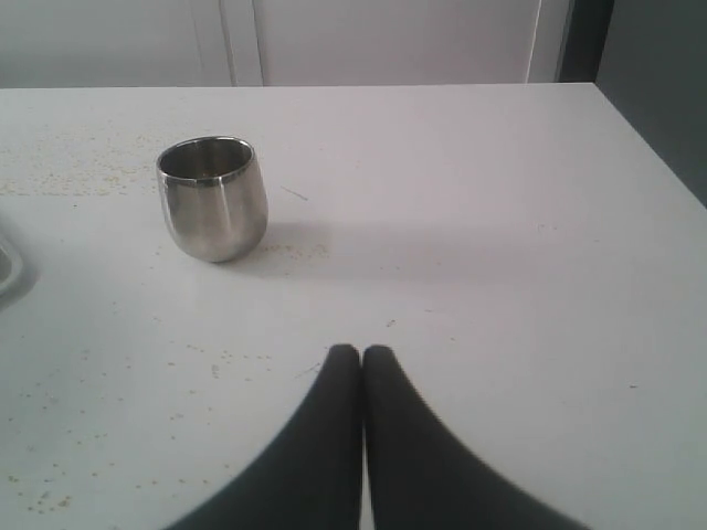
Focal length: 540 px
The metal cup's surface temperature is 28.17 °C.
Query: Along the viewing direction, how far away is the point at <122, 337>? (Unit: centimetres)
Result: 34.8 cm
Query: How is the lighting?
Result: The scene is lit softly and fairly evenly, with faint shadows on the white surface.
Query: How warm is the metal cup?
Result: 28.17 °C
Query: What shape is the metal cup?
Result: Rounded, tapering toward the base
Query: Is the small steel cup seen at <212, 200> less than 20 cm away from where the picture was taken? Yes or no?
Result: No
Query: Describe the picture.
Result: A shiny metal cup stands on a white surface scattered with brownish specks, with dark gripper fingers at the bottom and part of a pale rounded object at the left edge.
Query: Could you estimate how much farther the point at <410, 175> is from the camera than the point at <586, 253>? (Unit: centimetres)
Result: 9.8 cm
